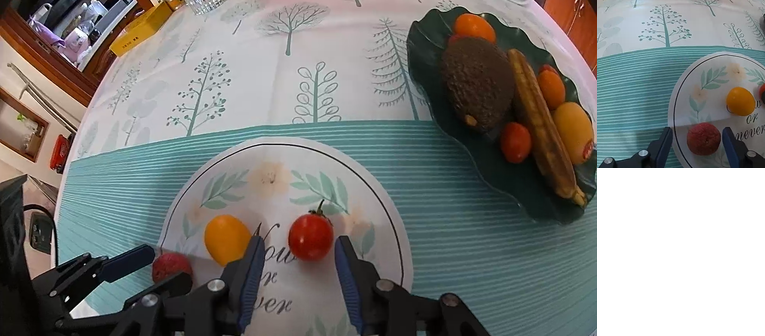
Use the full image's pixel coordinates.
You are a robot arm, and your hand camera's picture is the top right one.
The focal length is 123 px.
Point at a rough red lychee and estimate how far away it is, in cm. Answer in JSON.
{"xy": [703, 139], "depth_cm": 10.8}
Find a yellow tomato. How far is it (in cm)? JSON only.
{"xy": [740, 101], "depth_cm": 12.9}
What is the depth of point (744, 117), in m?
0.151
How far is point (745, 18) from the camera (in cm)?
23.3
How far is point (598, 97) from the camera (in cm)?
12.2
